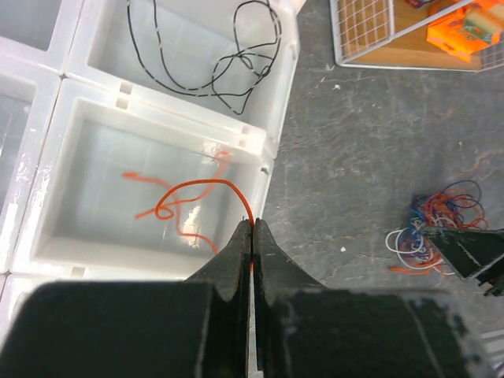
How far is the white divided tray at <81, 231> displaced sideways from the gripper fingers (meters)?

Best guess: 0.144 meters left.

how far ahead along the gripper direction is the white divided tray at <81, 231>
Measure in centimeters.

5.8 centimeters forward.

